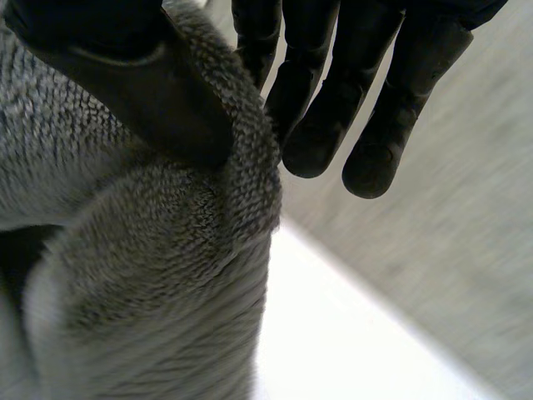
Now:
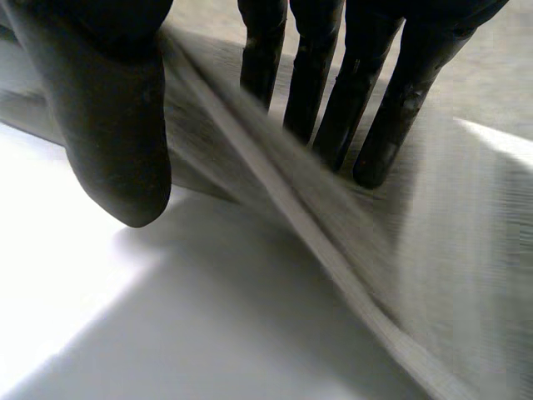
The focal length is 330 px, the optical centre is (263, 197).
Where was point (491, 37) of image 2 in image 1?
[450, 279]
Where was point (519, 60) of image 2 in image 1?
[469, 306]
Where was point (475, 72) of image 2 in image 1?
[434, 300]
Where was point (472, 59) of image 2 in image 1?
[434, 289]
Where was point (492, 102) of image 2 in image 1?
[443, 330]
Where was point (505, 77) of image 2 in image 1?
[456, 314]
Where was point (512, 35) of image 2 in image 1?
[466, 284]
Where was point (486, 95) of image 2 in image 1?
[440, 322]
